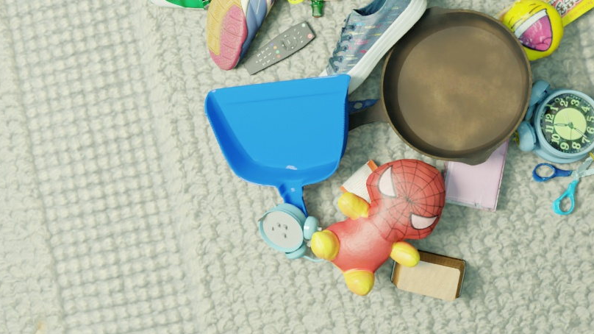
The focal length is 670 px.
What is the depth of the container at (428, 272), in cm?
103.9
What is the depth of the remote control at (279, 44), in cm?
110.5
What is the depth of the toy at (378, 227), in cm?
100.3
